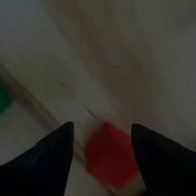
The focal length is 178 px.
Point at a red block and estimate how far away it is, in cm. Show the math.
Position in the image: (111, 155)
Edges: (88, 140), (138, 173)
Size in pixels = sqrt((138 - 88)^2 + (173 - 140)^2) = 60 px
Physical size: about 4.4 cm
Depth = focal length * physical size / size in pixels = 178 * 4.4 / 60 = 13.1 cm
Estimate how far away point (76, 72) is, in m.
0.12
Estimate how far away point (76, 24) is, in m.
0.11
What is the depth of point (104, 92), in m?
0.13
